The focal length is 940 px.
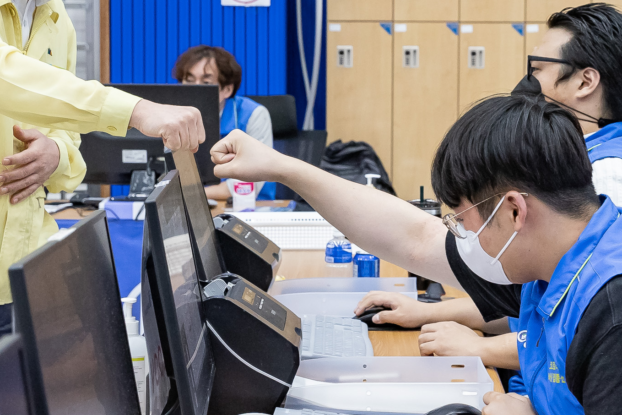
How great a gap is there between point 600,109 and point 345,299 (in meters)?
0.76

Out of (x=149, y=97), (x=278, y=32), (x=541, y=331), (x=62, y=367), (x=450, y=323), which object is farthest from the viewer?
(x=278, y=32)

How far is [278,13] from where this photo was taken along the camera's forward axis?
5.25 m

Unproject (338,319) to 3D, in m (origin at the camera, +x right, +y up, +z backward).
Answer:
(0.06, -0.26, -2.20)

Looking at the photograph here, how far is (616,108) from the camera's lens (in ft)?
7.07

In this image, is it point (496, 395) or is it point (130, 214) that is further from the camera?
point (130, 214)

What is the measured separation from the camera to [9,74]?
1.41 metres

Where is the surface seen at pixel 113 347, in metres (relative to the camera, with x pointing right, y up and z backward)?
(-0.24, -0.17, -1.11)

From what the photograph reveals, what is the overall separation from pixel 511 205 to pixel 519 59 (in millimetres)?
4195

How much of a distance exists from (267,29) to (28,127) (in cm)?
366

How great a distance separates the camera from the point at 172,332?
1214mm

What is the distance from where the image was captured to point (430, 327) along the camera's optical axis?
2.09m

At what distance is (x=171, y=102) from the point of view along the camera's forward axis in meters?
3.27

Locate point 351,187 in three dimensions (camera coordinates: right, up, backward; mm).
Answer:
(89, 46, -2118)

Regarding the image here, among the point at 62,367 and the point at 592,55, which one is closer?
the point at 62,367

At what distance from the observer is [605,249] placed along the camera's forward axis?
1360mm

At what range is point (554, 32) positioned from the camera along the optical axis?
2.19 m

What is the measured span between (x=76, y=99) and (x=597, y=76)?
123 cm

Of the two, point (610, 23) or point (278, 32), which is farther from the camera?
point (278, 32)

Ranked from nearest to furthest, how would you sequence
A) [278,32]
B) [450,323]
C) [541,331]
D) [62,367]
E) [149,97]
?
[62,367] < [541,331] < [450,323] < [149,97] < [278,32]

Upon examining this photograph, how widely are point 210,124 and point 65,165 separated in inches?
60.1

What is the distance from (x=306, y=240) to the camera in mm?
3229

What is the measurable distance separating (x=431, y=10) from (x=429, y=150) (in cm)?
80
